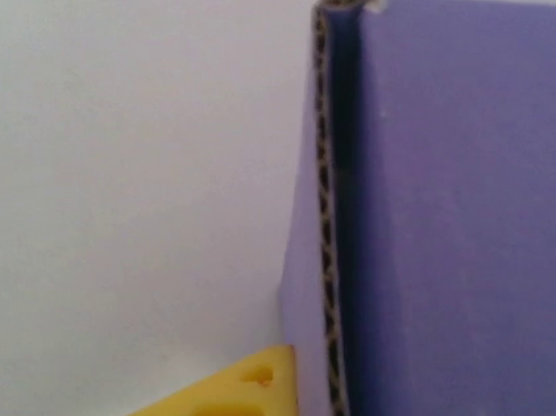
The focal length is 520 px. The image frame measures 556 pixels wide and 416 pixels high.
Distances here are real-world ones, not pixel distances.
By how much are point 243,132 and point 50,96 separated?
0.05 m

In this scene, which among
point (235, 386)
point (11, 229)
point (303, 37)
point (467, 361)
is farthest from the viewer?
point (303, 37)

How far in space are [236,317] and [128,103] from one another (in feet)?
0.21

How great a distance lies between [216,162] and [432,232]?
0.298 feet

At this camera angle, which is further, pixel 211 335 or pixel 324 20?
pixel 211 335

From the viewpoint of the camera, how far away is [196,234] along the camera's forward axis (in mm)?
137

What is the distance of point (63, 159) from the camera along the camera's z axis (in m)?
0.13

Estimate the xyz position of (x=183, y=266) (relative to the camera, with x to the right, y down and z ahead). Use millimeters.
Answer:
(-24, 15, 135)

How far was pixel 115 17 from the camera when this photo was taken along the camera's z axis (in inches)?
5.46

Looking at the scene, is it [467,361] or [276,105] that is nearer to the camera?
[467,361]

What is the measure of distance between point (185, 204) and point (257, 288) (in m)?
0.03

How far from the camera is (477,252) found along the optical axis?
0.06 meters

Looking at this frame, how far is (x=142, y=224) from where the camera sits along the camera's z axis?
13.4cm

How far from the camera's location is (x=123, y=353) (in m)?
0.13

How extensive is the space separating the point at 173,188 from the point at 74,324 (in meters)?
0.04

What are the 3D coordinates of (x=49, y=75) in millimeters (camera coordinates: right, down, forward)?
(-59, -34, 134)

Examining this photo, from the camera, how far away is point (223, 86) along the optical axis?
14.3 cm

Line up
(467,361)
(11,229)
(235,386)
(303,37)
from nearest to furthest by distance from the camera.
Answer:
(467,361)
(235,386)
(11,229)
(303,37)

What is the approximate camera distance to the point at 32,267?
12.8cm

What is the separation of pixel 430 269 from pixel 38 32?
0.402 ft

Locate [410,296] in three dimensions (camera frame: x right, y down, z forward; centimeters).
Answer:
(1.4, 0.9, 5.4)

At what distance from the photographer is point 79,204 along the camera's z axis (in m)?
0.13

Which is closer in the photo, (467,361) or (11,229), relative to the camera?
(467,361)
